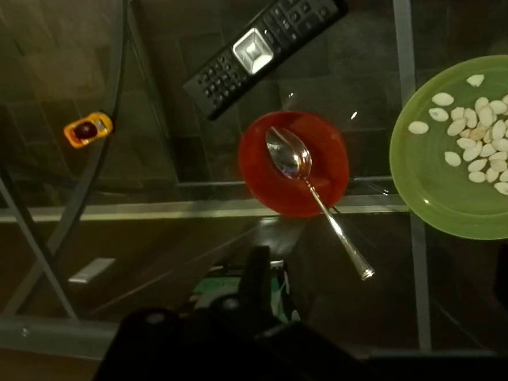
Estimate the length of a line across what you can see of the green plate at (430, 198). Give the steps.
Actual size: about 18.2 cm
Edge pixels: (495, 55), (495, 239)
Apparent size = 239 - 55 = 184 px
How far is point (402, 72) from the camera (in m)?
0.431
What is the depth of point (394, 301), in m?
0.886
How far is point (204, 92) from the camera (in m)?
0.460
